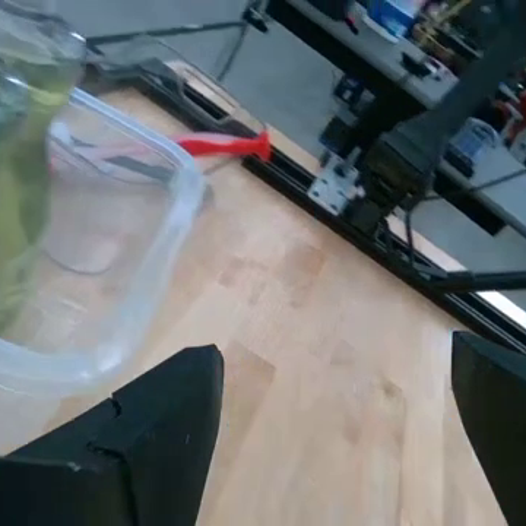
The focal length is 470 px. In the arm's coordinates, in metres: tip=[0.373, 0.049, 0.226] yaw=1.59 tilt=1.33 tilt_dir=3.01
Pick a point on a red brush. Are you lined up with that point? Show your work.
Red brush: pixel (202, 145)
Where the gripper would land, going straight down: below the picture
Offset right in the picture: about -0.033 m
Offset up in the picture: about 0.361 m
Picture right, in the arm's axes = (cos(yaw), sin(yaw)) = (cos(1.59), sin(1.59)) = (-0.019, 1.000)
Picture up, in the arm's axes = (-sin(yaw), cos(yaw)) = (-1.000, -0.019)
Move = offset right * picture right + offset up * picture up = -0.033 * (-0.019, 1.000) + 0.361 * (-1.000, -0.019) = (-0.360, -0.040) m
Goal = tip + move = (0.373, 0.049) + (-0.360, -0.040) = (0.013, 0.009) m
Distance to move = sqrt((-0.360)^2 + (-0.040)^2) = 0.362 m
Lined up (within 0.02 m)? 0.362 >= 0.02, so no
